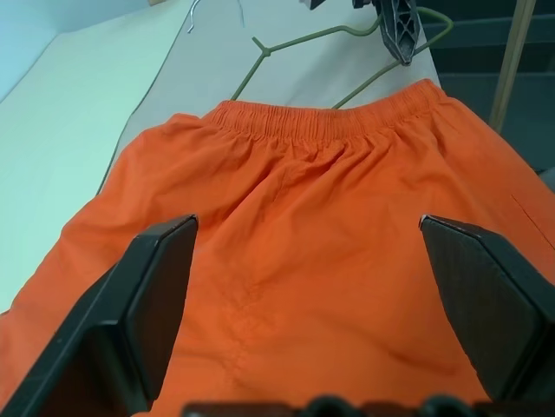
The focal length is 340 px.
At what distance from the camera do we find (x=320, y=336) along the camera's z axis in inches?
8.54

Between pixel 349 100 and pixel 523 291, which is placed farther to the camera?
pixel 349 100

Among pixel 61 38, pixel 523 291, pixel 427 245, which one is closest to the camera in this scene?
pixel 523 291

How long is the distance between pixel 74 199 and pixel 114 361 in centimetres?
41.9

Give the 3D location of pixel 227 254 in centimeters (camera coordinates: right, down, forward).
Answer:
(-3.7, 3.6, 26.2)

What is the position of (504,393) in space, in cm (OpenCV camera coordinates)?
(4.7, 3.8, 6.9)

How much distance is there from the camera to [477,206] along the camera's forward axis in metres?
0.223

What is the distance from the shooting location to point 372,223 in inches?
9.70

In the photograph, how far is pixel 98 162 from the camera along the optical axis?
17.59 inches

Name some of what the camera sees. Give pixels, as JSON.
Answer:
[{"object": "wire hanger", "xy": [295, 42]}]

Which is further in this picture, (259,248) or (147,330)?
(259,248)

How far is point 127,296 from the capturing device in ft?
0.209

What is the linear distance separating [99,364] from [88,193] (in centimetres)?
40.7

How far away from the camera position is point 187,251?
0.311 feet

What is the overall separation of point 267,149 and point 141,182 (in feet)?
0.379

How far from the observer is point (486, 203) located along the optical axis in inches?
8.93

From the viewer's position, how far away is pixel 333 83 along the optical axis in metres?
0.379

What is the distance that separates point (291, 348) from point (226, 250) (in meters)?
0.087
